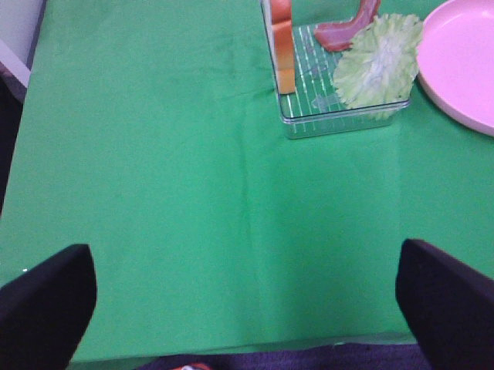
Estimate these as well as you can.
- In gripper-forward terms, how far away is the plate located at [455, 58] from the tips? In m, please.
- The forward offset of the plate located at [455, 58] from the gripper's fingertips along the gripper's pointing direction is 0.363m.
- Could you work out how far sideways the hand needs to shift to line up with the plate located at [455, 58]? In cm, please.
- The left/right gap between the gripper fingers and the plate located at [455, 58] measures 25.2cm to the right.
